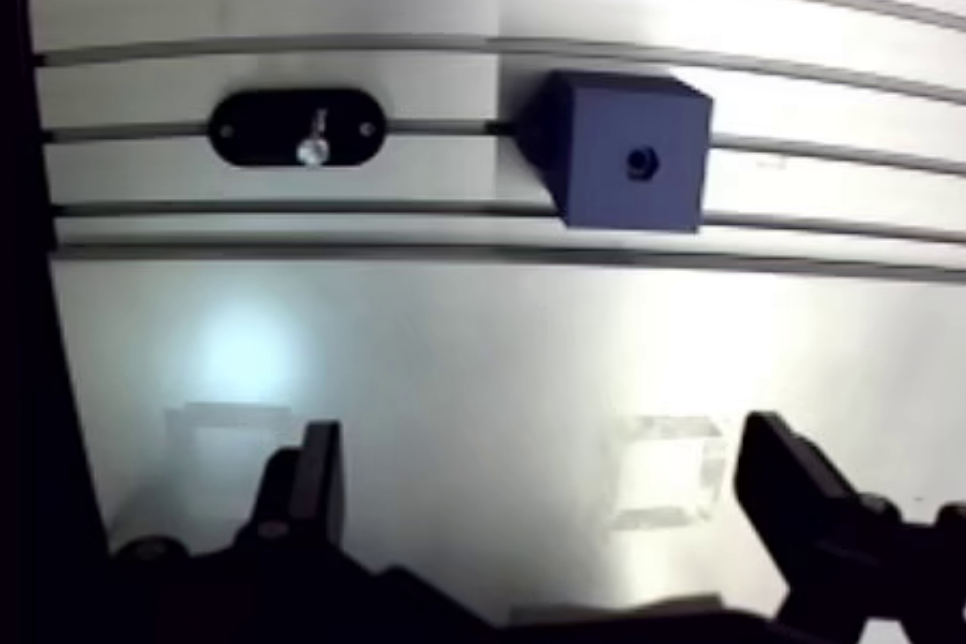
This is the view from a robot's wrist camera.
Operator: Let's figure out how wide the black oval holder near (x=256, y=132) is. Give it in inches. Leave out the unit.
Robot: 1.8
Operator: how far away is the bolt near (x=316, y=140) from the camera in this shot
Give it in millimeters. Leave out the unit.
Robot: 427
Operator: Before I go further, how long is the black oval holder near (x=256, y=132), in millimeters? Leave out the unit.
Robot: 105
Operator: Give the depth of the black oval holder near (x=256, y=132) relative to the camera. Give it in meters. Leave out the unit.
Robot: 0.460
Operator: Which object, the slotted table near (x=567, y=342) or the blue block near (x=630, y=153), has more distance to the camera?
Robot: slotted table
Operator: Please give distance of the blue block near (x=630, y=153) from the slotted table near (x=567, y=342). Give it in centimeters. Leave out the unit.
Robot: 14.5
